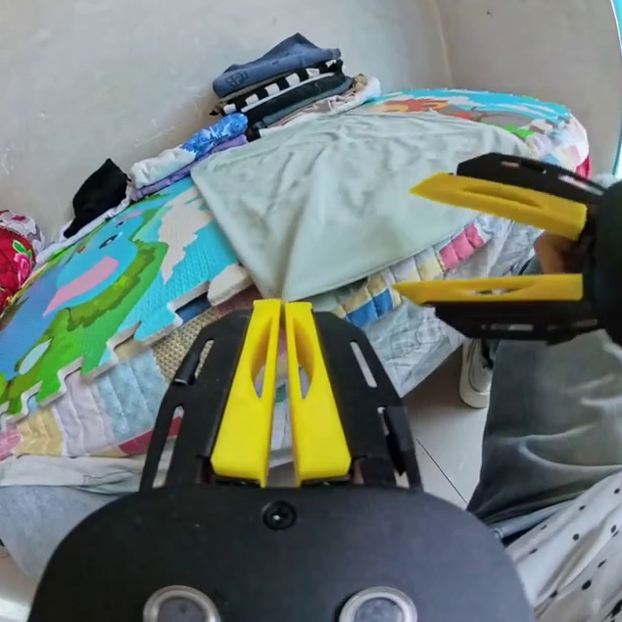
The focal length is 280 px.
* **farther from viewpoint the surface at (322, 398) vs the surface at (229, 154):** the surface at (229, 154)
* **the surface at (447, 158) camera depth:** 36.4 centimeters
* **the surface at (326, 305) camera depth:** 32.2 centimeters
